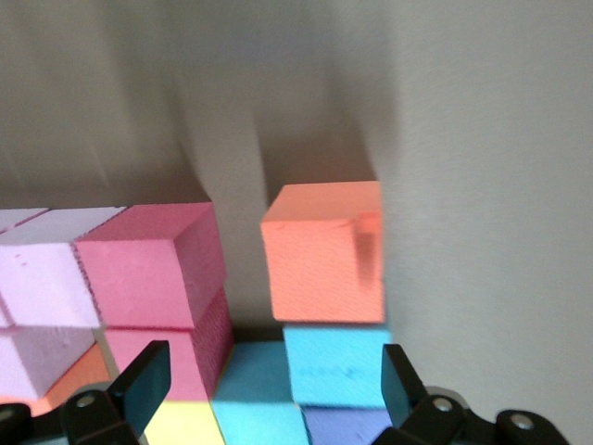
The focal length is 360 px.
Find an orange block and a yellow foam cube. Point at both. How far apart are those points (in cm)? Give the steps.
Orange block: at (321, 229), depth ≈ 16.7 cm
Yellow foam cube: at (180, 422), depth ≈ 25.1 cm
Gap across the image ≈ 16.6 cm
Depth gap = 25.1 − 16.7 = 8.4 cm
Distance = √(gap across the image² + depth gap²) = √(16.6² + 8.4²) = 18.6 cm
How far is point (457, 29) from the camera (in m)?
0.181
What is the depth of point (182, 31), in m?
0.200
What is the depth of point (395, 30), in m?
0.185
